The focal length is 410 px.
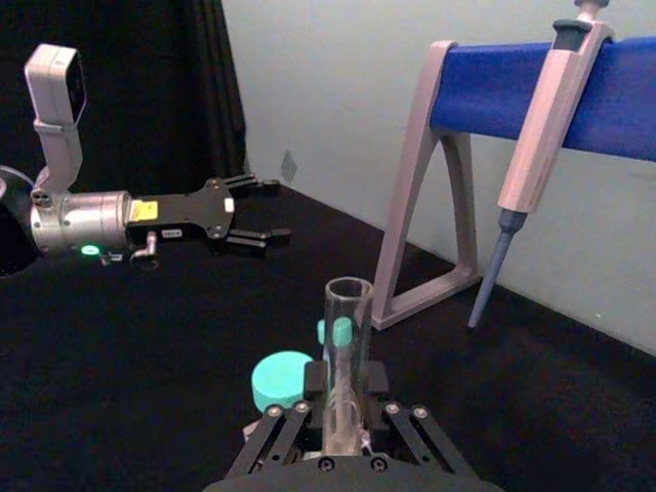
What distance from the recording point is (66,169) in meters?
0.316

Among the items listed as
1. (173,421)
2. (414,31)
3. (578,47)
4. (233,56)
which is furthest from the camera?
(233,56)

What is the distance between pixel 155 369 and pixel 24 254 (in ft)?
0.508

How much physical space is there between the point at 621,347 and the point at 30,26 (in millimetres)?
1017

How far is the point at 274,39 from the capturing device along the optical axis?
74.4cm

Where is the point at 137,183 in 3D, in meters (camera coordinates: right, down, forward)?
(-0.429, -0.143, 0.919)

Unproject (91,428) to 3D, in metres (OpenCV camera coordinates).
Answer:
(-0.184, 0.144, 0.315)

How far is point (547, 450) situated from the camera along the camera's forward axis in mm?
287

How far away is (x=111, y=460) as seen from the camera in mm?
289

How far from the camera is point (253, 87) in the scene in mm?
863

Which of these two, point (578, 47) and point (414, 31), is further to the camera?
point (414, 31)

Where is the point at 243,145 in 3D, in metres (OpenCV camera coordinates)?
(-0.199, -0.247, 0.983)

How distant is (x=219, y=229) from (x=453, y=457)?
0.970 ft

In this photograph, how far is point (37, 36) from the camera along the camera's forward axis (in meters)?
0.738

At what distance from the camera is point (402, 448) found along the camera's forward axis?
124mm

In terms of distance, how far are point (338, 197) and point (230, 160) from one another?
14.58 inches

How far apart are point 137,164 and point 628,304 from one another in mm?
916

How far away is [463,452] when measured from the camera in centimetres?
29.0

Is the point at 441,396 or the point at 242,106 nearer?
the point at 441,396

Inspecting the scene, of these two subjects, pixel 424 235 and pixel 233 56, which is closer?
pixel 424 235

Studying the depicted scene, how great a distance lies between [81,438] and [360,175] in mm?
505

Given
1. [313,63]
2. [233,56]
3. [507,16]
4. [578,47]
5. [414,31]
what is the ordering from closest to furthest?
[578,47] < [507,16] < [414,31] < [313,63] < [233,56]

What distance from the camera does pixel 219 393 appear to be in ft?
1.131
